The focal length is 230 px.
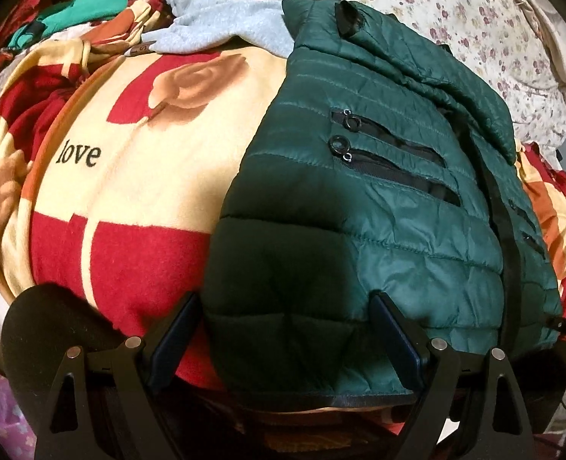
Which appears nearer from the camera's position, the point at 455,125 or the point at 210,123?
the point at 210,123

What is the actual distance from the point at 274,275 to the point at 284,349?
0.109 feet

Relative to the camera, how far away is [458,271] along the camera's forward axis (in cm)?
11.8

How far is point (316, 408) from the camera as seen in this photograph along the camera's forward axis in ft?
0.29

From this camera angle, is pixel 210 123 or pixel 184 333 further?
pixel 210 123

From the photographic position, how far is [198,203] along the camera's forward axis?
0.13 m

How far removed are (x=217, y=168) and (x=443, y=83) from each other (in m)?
0.32

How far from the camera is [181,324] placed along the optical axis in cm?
8.5

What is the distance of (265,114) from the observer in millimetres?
148

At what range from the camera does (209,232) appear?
12.3cm

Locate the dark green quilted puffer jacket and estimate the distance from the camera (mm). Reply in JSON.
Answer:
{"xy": [383, 200], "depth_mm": 128}

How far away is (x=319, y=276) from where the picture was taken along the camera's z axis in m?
0.10

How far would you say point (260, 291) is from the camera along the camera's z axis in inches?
3.84

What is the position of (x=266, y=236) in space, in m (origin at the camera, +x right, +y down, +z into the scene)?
(-0.008, 0.003, 0.107)

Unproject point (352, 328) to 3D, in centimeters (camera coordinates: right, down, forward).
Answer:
(3.2, 4.5, 9.7)

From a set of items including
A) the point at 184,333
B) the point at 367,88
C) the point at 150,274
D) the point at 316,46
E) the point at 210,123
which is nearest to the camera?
the point at 184,333

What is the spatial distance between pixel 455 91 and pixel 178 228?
1.220ft

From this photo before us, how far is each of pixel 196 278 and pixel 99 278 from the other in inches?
2.60
